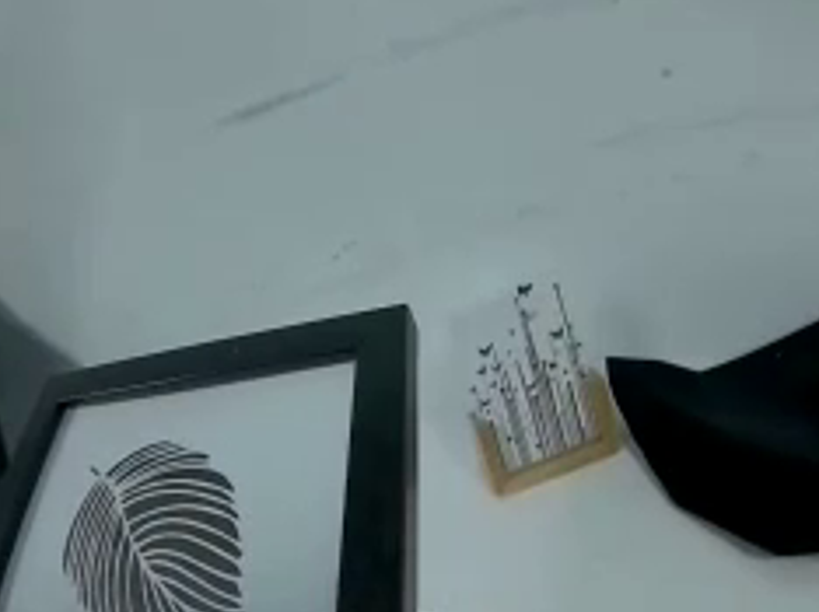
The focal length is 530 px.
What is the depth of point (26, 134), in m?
0.449
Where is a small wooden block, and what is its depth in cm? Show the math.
Location: (544, 410)
Endpoints: (468, 404), (598, 360)
Size in the image = sqrt((598 - 468)^2 + (404 - 360)^2) = 137 px
Physical size: about 10.5 cm
Distance from the camera = focal length * physical size / size in the image = 530 * 10.5 / 137 = 40.6 cm
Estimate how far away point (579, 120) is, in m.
0.353
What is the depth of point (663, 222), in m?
0.374
